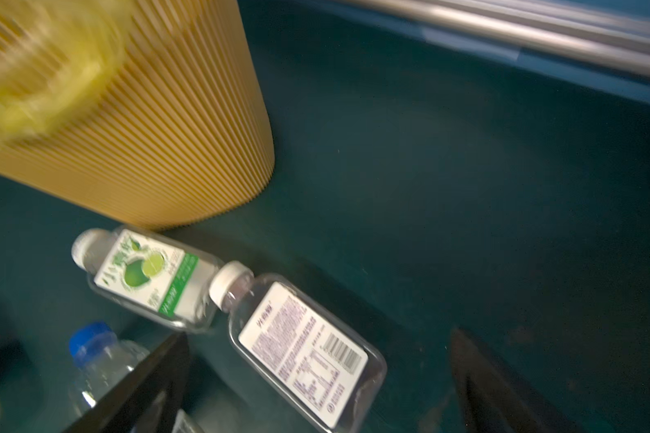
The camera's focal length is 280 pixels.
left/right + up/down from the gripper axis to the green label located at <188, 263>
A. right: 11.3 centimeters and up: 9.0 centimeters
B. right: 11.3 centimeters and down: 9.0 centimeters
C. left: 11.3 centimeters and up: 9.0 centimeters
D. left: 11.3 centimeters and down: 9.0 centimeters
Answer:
D
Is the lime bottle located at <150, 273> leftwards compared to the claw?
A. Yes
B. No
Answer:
A
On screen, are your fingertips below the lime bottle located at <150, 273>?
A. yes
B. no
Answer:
A
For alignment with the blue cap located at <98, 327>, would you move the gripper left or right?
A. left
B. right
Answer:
A
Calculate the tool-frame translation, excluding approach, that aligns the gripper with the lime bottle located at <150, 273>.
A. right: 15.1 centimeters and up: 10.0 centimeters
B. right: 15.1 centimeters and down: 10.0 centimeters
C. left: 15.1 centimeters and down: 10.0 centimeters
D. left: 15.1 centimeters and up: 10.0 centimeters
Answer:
C
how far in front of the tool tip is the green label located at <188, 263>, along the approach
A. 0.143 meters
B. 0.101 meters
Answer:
A
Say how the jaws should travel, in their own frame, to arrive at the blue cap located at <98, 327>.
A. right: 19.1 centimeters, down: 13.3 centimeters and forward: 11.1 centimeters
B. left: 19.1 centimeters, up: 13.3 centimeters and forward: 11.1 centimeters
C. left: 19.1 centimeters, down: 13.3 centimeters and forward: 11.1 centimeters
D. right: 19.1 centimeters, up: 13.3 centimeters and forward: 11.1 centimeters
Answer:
C
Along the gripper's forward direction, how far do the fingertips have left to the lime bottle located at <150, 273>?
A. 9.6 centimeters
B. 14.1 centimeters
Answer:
B
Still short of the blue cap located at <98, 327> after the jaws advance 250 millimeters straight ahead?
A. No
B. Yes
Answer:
A
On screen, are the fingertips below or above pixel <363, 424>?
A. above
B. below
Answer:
A
